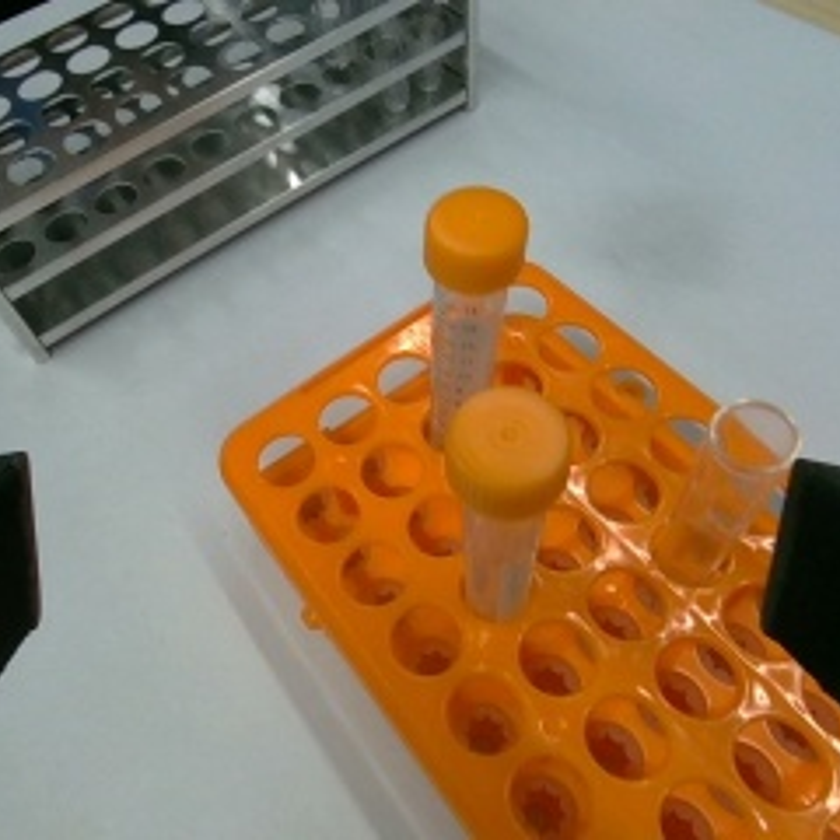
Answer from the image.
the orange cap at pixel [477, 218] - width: 2.0 centimetres.
